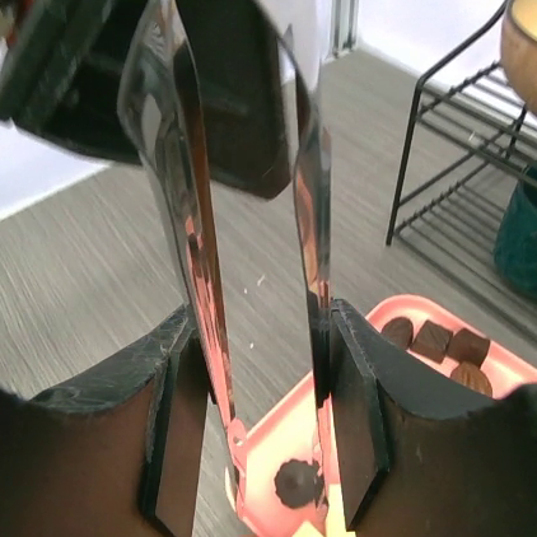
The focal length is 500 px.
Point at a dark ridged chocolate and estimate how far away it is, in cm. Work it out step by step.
Location: (297, 480)
Opposite edges: (293, 458), (304, 505)
Size in pixels = √((304 − 293)² + (505 − 458)²) = 48 px
Actual size ≈ 2.9 cm
Depth = focal length × actual size / size in pixels = 500 × 2.9 / 48 = 30.2 cm
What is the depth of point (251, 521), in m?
0.31
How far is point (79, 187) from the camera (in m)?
0.54
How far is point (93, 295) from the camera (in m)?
0.45
